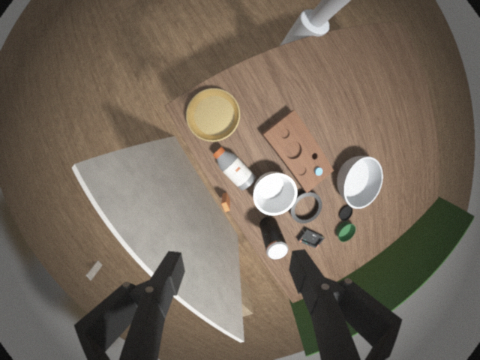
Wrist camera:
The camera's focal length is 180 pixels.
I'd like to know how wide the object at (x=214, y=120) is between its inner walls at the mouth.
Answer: 12cm
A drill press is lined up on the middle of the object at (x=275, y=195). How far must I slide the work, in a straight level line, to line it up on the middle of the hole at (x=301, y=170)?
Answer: 9cm
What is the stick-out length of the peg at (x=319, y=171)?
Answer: 1cm
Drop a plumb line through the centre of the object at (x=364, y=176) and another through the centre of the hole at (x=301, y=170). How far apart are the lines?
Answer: 20cm
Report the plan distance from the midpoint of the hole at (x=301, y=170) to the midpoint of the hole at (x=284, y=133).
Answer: 10cm
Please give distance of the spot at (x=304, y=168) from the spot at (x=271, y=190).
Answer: 11cm
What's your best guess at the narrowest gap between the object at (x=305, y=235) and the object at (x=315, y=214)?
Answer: 3cm
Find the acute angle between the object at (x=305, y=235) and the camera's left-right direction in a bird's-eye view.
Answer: 29 degrees
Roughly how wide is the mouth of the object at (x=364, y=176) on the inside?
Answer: 15cm
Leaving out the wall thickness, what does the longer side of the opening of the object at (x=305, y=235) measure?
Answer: 7cm
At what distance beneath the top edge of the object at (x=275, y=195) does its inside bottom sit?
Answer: 6cm
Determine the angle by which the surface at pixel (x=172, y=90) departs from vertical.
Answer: 90 degrees
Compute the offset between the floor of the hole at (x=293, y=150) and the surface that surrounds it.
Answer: 1cm
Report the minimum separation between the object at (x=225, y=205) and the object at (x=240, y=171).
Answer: 4cm
